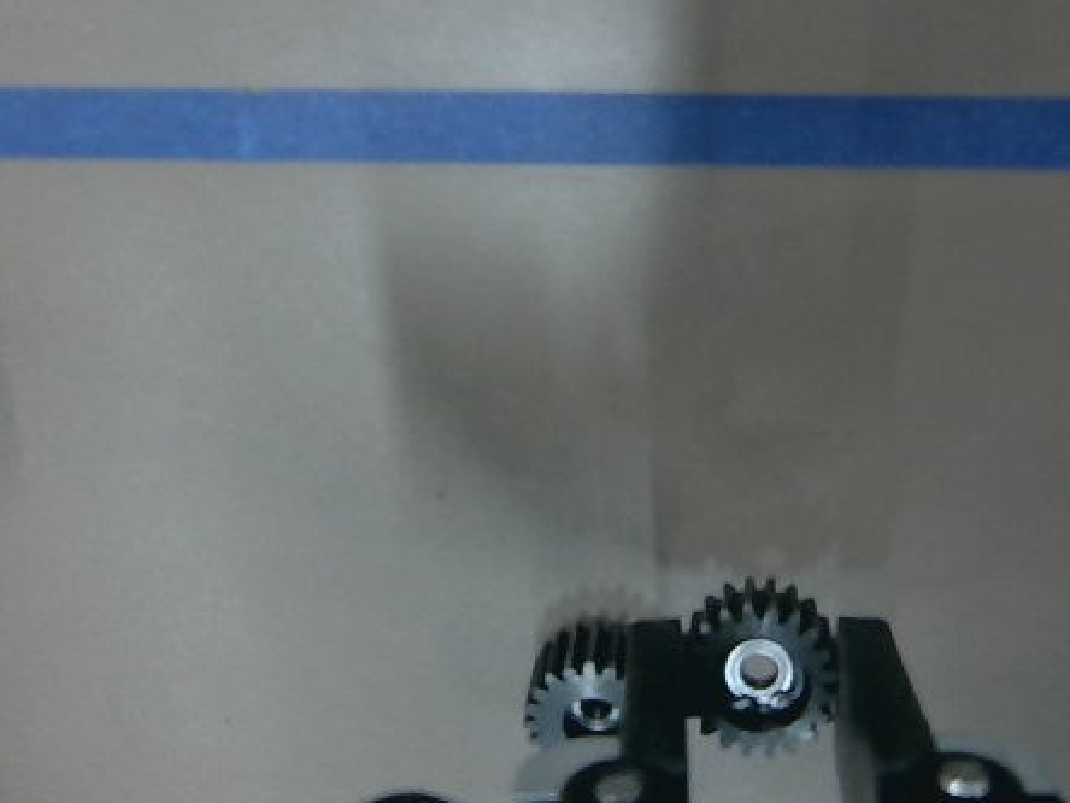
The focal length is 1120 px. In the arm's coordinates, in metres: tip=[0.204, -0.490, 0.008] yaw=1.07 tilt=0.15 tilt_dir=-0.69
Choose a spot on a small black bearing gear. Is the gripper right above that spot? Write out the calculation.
Small black bearing gear: pixel (755, 664)
Spot straight below the gripper: (758, 689)
Error right in the picture: about -0.001 m
Error up in the picture: about 0.008 m
Picture right, in the arm's axes = (cos(yaw), sin(yaw)) = (cos(1.07), sin(1.07)) = (0.480, 0.877)
Picture up, in the arm's axes = (-sin(yaw), cos(yaw)) = (-0.877, 0.480)
Move = error right * picture right + error up * picture up = -0.001 * (0.480, 0.877) + 0.008 * (-0.877, 0.480) = (-0.007, 0.003) m
New position = tip + move = (0.204, -0.490) + (-0.007, 0.003) = (0.197, -0.487) m
Distance to move = sqrt((-0.007)^2 + 0.003^2) = 0.008 m
Lined up (within 0.02 m)? 0.008 < 0.02, so yes
